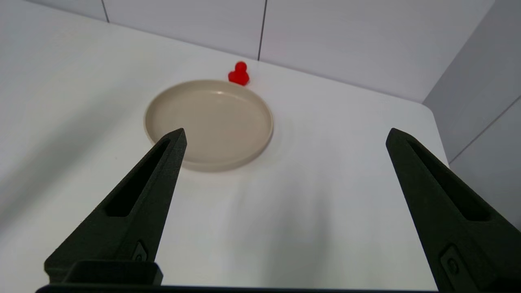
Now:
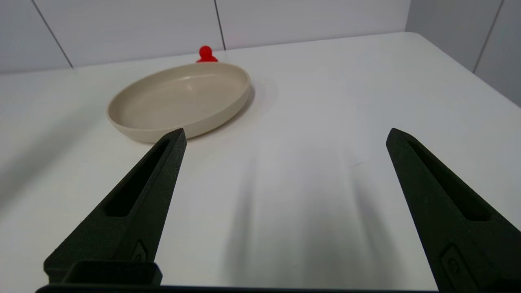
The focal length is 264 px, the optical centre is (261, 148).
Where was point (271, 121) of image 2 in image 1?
[277, 173]
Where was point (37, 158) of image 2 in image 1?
[77, 139]
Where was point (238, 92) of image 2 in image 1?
[258, 129]
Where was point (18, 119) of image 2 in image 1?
[59, 79]
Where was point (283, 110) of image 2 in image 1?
[290, 164]
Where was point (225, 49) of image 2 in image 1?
[259, 59]
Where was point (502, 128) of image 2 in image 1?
hidden
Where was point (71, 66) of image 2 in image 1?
[111, 21]
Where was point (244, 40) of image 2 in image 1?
[280, 57]
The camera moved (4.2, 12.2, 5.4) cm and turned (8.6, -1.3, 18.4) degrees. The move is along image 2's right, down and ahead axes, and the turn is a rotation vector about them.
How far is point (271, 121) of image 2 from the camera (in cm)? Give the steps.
In image 1: (277, 173)
Lens distortion: small
Without the rotation = (277, 173) rotated by (-8.6, 1.3, -18.4) degrees = (297, 206)
Shift in y = 206 - 121 = 85 px
Pixels from centre = 206 - 148 = 58 px
Depth = (focal length · move down - pixels from centre · move ahead) / shift = (264 · 12.2 - 58 · 5.4) / 85 = (3220.8 - 313.2) / 85 = 2907.6 / 85 = 34.2 cm
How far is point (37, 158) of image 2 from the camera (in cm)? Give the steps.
In image 1: (77, 139)
Lens distortion: small
Without the rotation = (77, 139) rotated by (-8.6, 1.3, -18.4) degrees = (95, 236)
Shift in y = 236 - 158 = 78 px
Pixels from centre = 236 - 148 = 88 px
Depth = (focal length · move down - pixels from centre · move ahead) / shift = (264 · 12.2 - 88 · 5.4) / 78 = (3220.8 - 475.2) / 78 = 2745.6 / 78 = 35.2 cm
